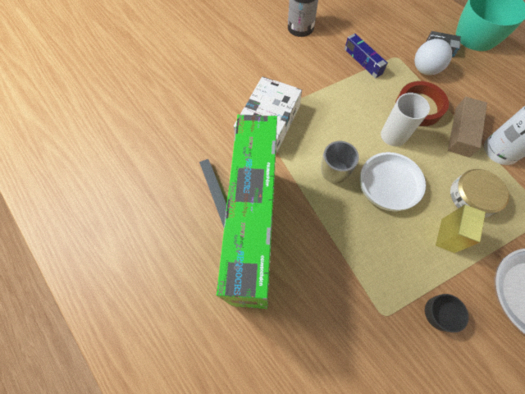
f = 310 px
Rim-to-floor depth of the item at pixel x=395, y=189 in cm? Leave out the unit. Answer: 1.7
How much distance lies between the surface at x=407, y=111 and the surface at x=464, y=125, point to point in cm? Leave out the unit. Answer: 11.2
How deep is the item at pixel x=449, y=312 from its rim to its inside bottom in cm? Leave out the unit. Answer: 2.0
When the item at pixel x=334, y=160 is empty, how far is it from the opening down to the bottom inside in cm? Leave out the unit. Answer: 5.5
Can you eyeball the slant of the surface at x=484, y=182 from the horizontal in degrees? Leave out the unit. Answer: 0
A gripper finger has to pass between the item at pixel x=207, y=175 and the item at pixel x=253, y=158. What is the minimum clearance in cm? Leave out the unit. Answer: 0.9
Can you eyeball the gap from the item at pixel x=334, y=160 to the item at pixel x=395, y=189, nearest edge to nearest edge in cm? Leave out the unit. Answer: 1.5
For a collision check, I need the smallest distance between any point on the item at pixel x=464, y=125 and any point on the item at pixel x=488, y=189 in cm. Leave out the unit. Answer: 4.2
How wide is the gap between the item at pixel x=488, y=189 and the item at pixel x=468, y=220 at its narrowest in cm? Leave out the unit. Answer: 2.5
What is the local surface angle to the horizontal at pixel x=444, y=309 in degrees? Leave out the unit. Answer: 0
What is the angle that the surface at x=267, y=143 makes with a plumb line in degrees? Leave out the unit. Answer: 90
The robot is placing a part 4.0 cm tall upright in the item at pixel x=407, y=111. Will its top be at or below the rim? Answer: Yes
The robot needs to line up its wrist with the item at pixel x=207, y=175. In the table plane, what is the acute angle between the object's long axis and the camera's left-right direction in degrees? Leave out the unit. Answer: 68
